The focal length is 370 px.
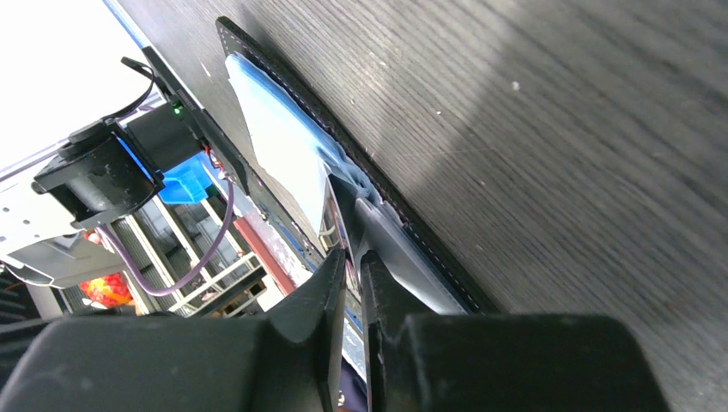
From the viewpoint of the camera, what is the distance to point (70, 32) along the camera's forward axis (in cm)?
53.9

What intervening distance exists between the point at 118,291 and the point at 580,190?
12.727 ft

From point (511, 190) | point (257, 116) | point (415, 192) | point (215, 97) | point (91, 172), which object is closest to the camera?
point (511, 190)

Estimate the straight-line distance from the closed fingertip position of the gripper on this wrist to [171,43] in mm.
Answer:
260

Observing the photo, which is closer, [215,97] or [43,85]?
[215,97]

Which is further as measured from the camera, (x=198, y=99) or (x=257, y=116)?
(x=198, y=99)

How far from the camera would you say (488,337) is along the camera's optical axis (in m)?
0.033

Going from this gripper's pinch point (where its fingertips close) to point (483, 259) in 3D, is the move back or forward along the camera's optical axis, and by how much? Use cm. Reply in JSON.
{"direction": "back", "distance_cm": 5.1}

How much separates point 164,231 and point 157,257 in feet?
0.974

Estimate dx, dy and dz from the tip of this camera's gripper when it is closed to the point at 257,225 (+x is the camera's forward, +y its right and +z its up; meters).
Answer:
(0.519, -0.181, -0.008)

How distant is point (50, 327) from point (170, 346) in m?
0.012

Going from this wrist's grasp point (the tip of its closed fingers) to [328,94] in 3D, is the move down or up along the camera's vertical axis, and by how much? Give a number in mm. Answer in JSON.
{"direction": "up", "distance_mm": 54}

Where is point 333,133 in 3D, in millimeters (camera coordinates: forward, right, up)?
(122, -9, 25)

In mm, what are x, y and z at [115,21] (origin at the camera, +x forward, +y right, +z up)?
(550, -366, 284)

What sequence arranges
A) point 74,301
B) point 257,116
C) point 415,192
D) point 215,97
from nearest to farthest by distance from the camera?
point 415,192
point 257,116
point 215,97
point 74,301

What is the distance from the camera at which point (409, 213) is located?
11.5cm

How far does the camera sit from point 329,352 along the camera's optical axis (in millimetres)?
88

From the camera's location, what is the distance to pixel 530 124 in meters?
0.061

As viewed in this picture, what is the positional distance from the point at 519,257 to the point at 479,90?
4.1 centimetres

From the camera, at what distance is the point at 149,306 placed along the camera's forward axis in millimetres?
3352

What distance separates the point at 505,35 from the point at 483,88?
0.035 ft

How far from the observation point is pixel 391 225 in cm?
12.0

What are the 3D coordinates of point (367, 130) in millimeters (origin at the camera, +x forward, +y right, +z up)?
(109, 2, 24)

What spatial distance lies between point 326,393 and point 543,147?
0.067m

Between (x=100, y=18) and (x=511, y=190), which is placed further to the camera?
(x=100, y=18)

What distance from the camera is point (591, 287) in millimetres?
72

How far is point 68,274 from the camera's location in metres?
0.719
